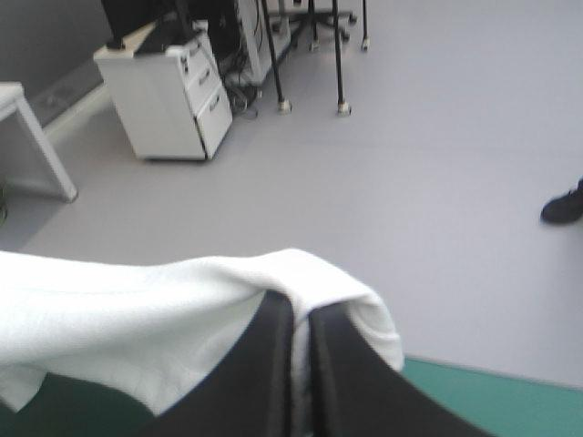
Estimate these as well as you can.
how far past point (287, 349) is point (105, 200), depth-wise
2.10 meters.
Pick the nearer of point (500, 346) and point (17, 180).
Point (500, 346).
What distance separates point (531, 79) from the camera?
2.62 meters.
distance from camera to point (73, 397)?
0.51 meters.
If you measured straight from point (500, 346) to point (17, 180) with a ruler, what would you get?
2.23 meters.
